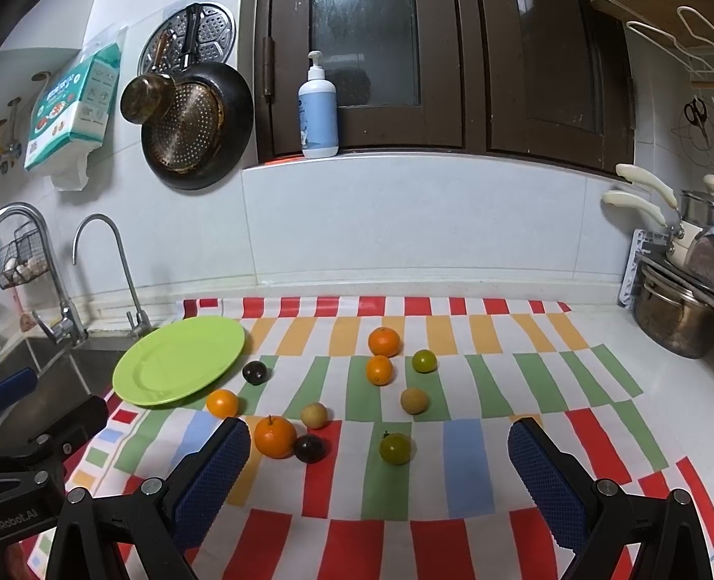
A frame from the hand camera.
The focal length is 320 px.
The range from the camera to the empty green plate at [180, 359] is 16.2 in.
From the soap bottle at [318, 114] to the empty green plate at [180, 359] it is 16.8 in.
From the viewpoint of this photo, the soap bottle at [318, 114] is 17.3 in away.
Comparing how far point [211, 270] and point [235, 559] are from the camera, the farther is point [211, 270].
